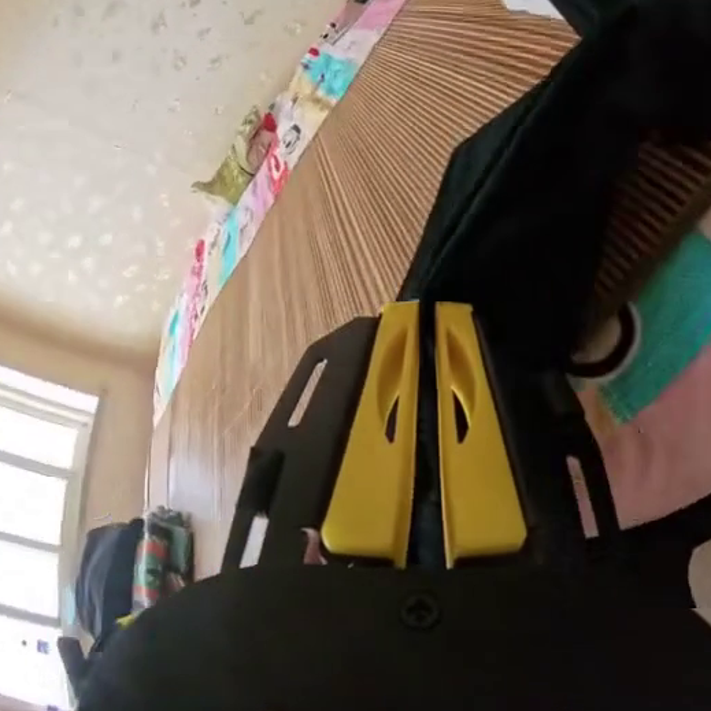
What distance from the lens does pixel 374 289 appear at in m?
0.391

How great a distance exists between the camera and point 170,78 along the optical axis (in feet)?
3.540

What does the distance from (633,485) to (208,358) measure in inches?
36.64

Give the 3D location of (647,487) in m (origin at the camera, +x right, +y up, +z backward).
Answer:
(0.146, -0.073, -0.156)

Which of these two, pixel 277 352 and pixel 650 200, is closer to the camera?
pixel 650 200

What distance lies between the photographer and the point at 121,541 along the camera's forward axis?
831mm

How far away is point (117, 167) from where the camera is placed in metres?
1.280

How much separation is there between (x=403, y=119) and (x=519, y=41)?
18.8cm

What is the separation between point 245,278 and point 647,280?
0.803 m

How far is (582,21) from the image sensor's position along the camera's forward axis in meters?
0.165

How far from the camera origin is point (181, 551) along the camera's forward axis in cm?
70.3

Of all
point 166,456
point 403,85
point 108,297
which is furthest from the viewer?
point 108,297

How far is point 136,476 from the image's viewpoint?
67.99 inches

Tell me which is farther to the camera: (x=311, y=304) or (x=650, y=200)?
(x=311, y=304)

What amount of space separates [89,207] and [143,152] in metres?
0.359

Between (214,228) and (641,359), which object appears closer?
(641,359)

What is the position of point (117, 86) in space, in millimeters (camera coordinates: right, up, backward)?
(-912, 917, -1048)

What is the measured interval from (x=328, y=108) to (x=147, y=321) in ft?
5.205

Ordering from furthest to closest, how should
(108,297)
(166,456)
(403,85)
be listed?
(108,297)
(166,456)
(403,85)

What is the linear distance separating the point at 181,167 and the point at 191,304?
54.4cm

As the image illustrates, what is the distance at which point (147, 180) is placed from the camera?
134.8 centimetres

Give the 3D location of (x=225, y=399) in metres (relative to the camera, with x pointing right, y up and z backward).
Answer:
(-0.255, -0.087, -0.739)

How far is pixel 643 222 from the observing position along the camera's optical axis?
0.538ft
